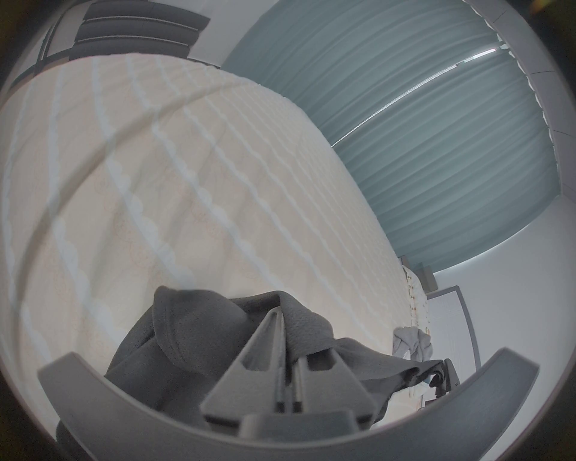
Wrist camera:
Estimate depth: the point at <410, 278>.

roughly 102.2 centimetres

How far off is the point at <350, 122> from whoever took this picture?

roughly 106.7 centimetres

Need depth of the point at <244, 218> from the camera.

roughly 19.7 centimetres

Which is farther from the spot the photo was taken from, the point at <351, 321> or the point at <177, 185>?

the point at <351, 321>

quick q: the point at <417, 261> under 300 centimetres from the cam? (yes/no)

yes

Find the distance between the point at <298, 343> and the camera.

roughly 6.2 centimetres

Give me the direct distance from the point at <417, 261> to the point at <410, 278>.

roughly 53.2 centimetres

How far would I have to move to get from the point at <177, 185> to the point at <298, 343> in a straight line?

roughly 18.4 centimetres

